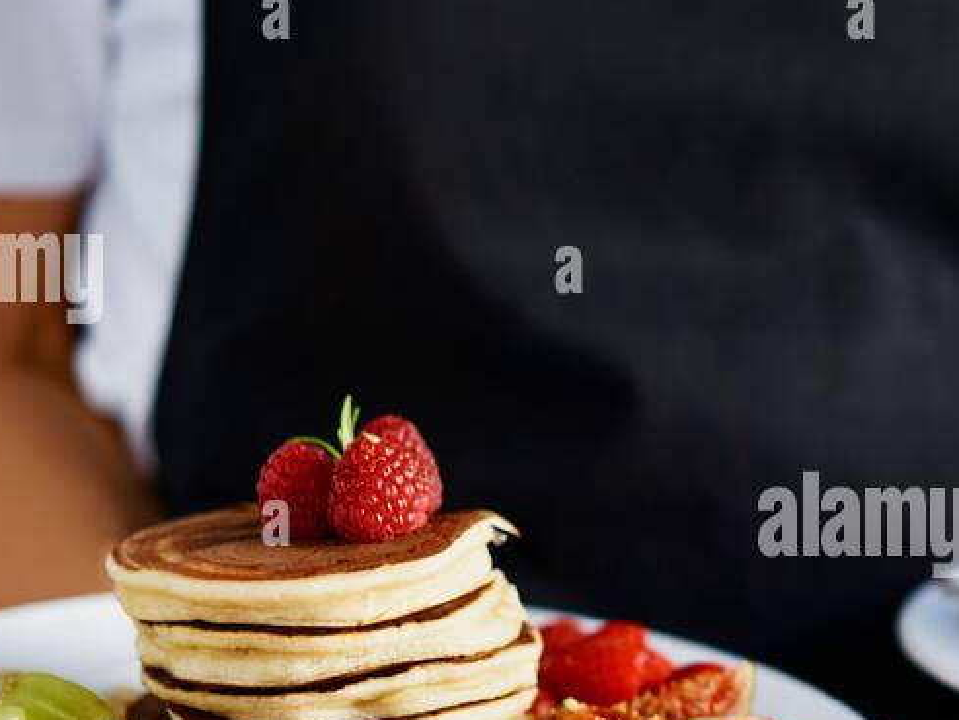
The camera's distance to the pancake at (299, 570) comes out to 977mm.
The spot at (568, 502) appears at a camera distance of 1134mm.
The camera is separated from the spot at (238, 311) by 1111mm.
The direct distance between the spot at (805, 603) and the pancake at (299, 570) works out to 235mm.
The depth of the spot at (414, 281) is 1103mm.
The spot at (414, 281) and the spot at (238, 311) sit about 50mm from each other.
